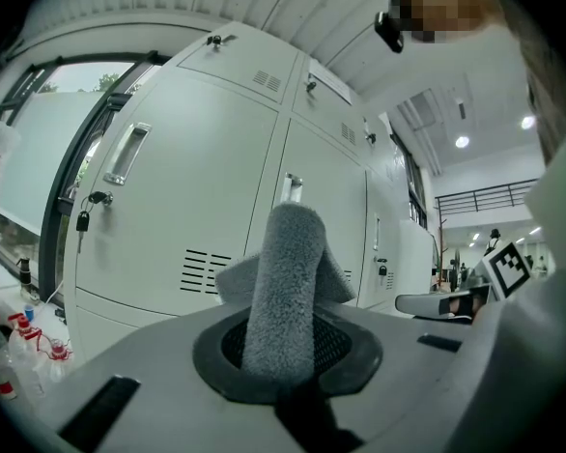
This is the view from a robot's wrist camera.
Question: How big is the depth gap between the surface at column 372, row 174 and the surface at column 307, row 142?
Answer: 13.6 centimeters.

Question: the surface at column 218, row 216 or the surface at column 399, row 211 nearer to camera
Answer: The surface at column 218, row 216.

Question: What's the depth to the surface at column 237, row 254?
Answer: 21.8 centimeters.

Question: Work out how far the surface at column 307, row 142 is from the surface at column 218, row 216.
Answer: 25.8 centimeters.

